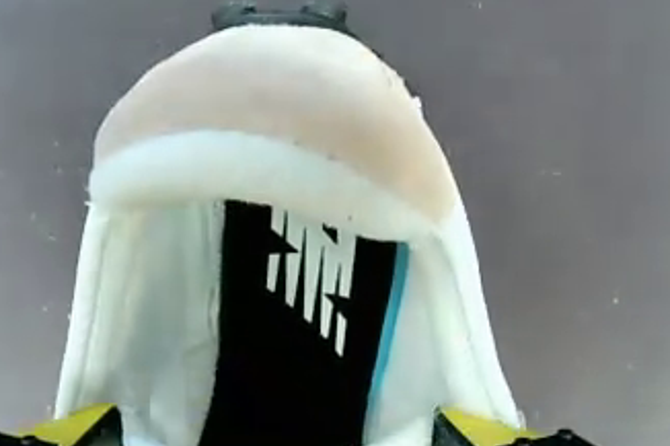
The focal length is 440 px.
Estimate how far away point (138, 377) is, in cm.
10.8
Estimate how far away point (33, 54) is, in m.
0.161
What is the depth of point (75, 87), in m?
0.164
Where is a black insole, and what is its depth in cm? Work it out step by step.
Position in the image: (292, 342)
Edges: (219, 328), (378, 346)
Apparent size = √((378 − 219)² + (346 − 328)²) = 160 px
True size ≈ 4.8 cm
Distance from the camera = focal length × true size ÷ apparent size = 440 × 4.8 ÷ 160 = 13.2 cm
